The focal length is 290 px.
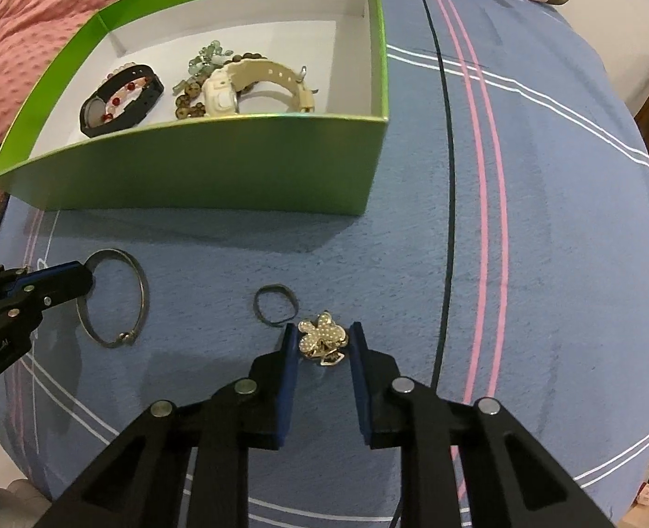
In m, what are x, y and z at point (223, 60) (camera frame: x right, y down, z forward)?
(-0.079, -0.158, 0.170)

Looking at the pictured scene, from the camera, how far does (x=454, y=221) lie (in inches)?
5.64

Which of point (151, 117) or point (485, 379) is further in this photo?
point (151, 117)

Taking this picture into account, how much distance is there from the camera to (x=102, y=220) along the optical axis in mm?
151

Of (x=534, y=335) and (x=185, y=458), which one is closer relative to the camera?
(x=185, y=458)

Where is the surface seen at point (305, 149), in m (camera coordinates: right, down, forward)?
(-0.007, -0.038, 0.090)

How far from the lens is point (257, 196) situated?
0.130 meters

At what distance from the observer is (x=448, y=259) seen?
139mm

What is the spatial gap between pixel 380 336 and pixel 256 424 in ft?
0.259

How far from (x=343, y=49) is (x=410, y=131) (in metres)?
0.091

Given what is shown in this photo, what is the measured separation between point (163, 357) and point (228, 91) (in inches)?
5.62

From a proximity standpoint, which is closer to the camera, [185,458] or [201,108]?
[185,458]

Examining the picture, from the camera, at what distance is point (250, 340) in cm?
13.3

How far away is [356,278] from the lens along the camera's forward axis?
138mm

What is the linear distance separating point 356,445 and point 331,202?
119 mm

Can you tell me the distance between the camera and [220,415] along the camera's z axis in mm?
66

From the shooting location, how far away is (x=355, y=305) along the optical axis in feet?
0.444

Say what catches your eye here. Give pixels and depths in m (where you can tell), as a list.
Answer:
- small dark ring [275, 305]
- blue bedspread [538, 245]: 0.138 m
